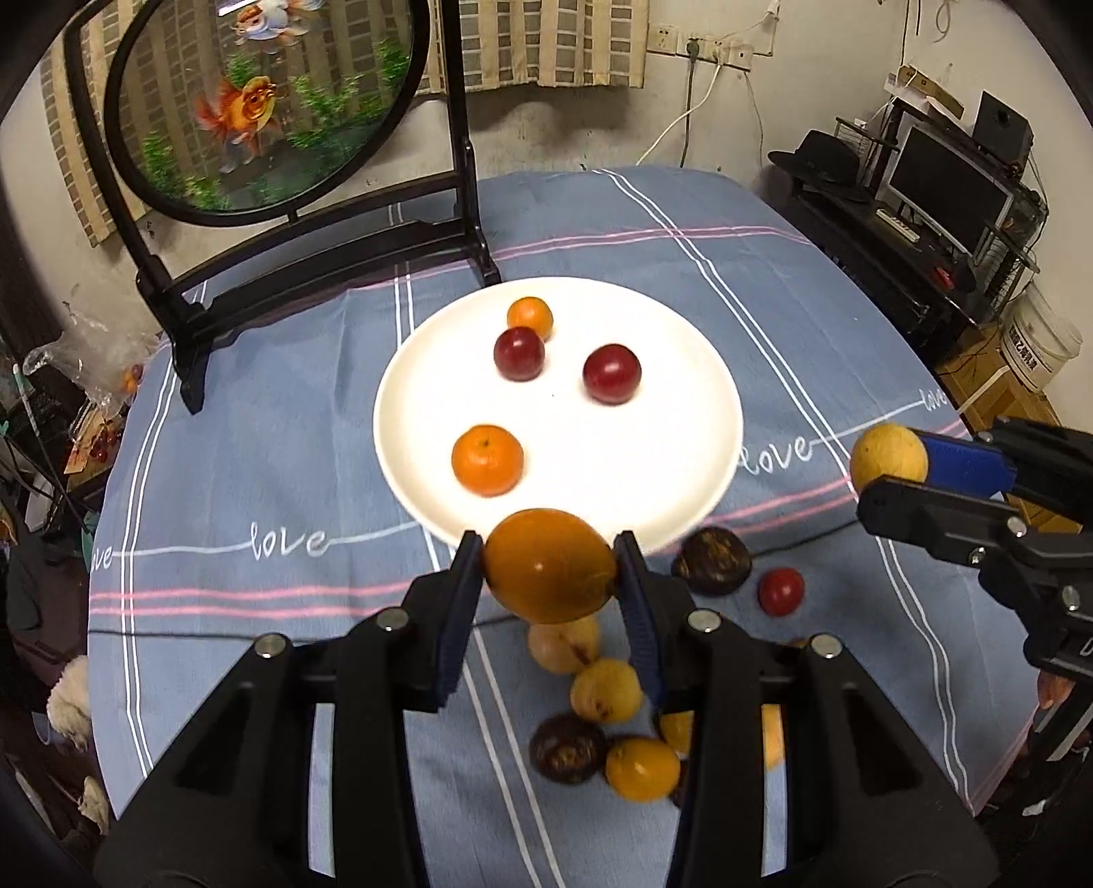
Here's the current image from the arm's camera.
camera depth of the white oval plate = 11.0 inches
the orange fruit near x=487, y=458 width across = 1.7 inches
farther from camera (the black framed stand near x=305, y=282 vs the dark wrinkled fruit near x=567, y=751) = the black framed stand
